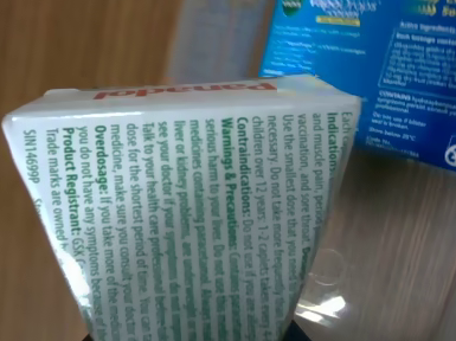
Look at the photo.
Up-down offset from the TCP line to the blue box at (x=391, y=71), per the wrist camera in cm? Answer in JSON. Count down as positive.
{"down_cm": -4.2}
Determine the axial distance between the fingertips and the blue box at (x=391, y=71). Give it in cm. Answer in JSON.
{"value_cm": 9.0}
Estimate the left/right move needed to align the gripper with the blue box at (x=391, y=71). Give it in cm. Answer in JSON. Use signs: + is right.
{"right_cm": 7.9}
